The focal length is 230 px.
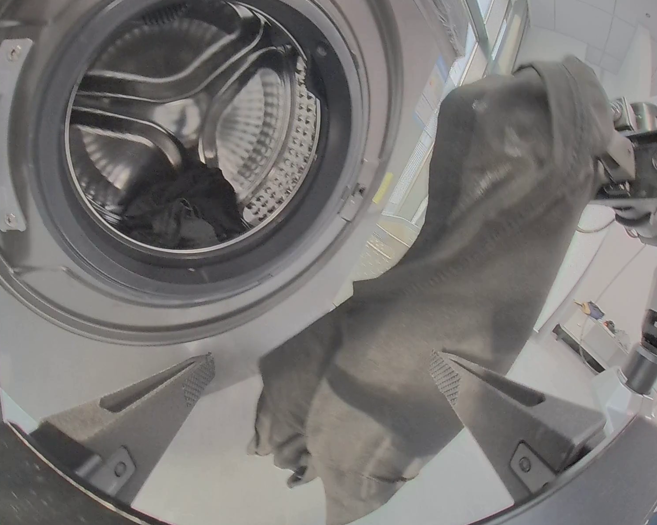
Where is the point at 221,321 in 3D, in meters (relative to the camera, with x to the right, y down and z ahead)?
(-0.142, 0.081, 0.284)

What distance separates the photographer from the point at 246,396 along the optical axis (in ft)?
1.448

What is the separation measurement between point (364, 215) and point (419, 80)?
0.220 meters

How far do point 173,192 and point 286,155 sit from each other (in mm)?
263

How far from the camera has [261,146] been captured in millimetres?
474

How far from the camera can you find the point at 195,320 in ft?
0.825

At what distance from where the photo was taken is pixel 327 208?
297 millimetres

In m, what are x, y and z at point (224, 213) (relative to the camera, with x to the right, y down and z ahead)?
(-0.187, -0.086, 0.382)

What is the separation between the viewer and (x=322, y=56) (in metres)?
0.174

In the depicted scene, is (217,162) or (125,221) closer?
(125,221)

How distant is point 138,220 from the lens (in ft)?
0.883

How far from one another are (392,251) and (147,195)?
1.999 ft

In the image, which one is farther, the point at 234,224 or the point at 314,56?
the point at 234,224

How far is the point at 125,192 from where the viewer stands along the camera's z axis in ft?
1.036

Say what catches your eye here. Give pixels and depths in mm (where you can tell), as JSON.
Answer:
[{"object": "drum", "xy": [186, 125], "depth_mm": 319}, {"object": "hanging garment", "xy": [439, 300]}]

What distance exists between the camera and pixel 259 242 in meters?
0.324

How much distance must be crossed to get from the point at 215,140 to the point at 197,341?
14.23 inches
